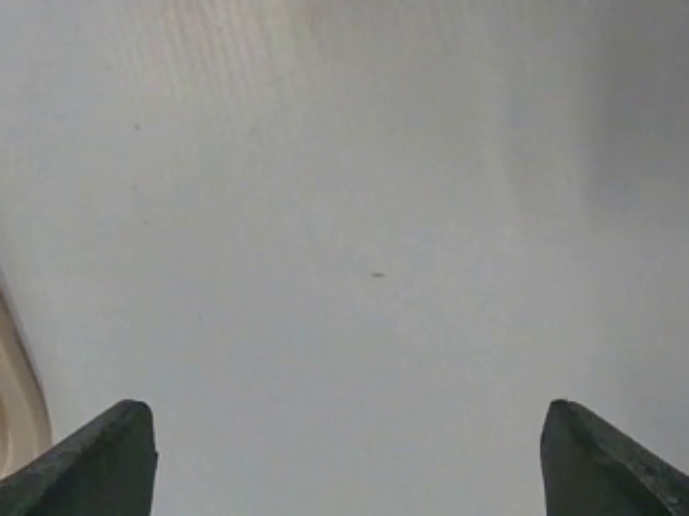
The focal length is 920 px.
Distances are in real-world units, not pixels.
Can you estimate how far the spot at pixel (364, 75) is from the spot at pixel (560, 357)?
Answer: 2.8 inches
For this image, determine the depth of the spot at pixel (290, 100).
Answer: 8.0 inches
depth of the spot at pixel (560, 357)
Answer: 7.2 inches
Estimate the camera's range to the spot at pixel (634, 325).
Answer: 6.8 inches
